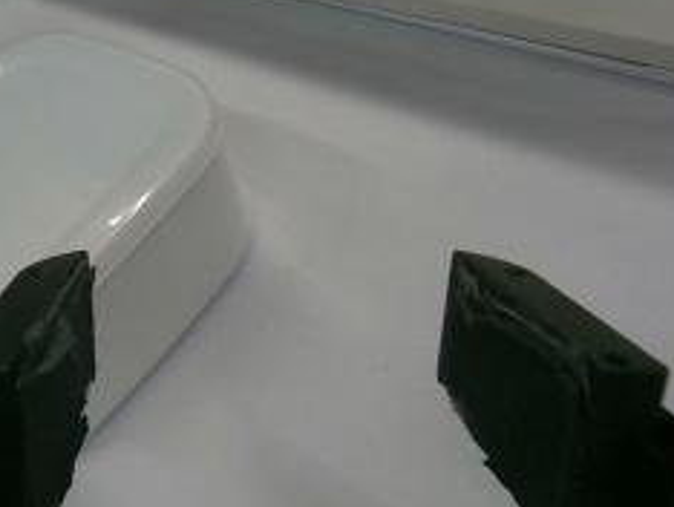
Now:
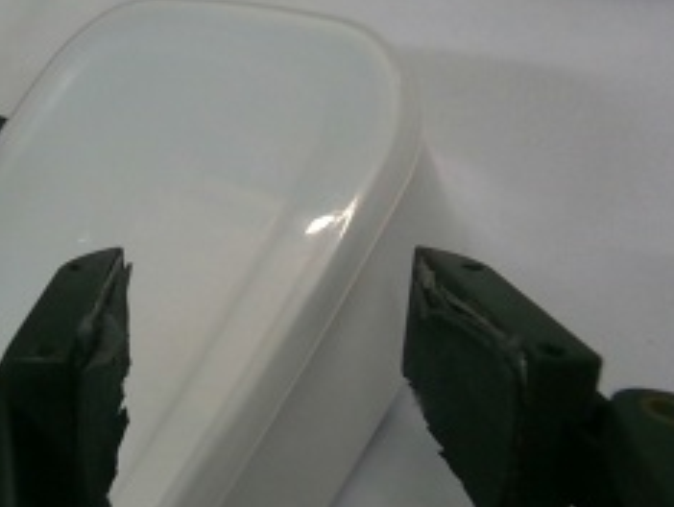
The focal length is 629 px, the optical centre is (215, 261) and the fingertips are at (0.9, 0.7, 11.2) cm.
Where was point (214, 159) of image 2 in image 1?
[75, 155]
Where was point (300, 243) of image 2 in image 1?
[114, 212]
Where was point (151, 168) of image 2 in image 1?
[33, 151]
